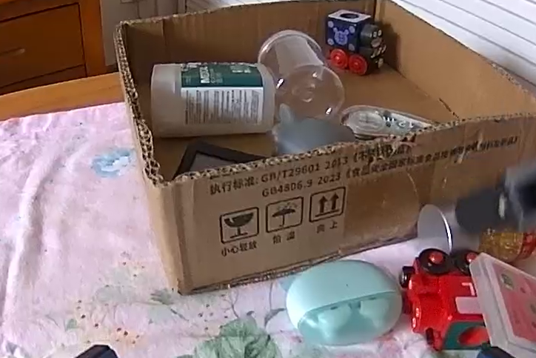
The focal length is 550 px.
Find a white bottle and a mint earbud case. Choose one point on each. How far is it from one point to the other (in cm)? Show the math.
White bottle: pixel (215, 98), depth ≈ 35.5 cm
Mint earbud case: pixel (344, 302), depth ≈ 27.4 cm
Offset across the image ≈ 14.4 cm
Depth offset = 35.5 - 27.4 = 8.1 cm
Total distance = √(offset across the image² + depth offset²) = √(14.4² + 8.1²) = 16.5 cm
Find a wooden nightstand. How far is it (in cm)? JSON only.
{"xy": [0, 27], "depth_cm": 97.9}
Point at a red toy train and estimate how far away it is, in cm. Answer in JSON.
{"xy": [440, 298], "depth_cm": 27.6}
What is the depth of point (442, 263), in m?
0.286
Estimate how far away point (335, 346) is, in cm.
27.6
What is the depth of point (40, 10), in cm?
101.4
